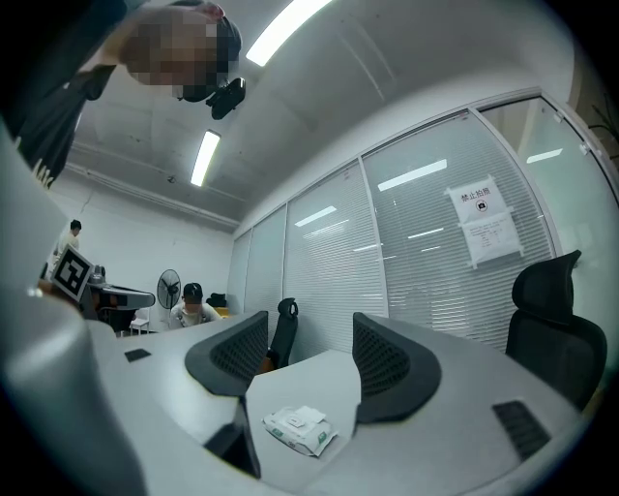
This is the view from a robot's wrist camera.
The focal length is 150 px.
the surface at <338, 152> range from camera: 1478 millimetres
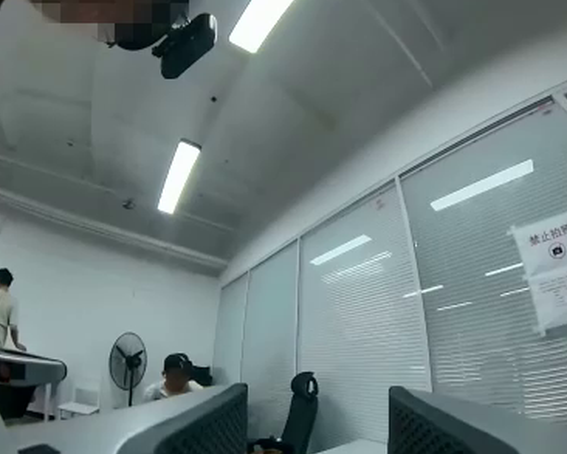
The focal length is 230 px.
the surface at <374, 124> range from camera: 1958 millimetres
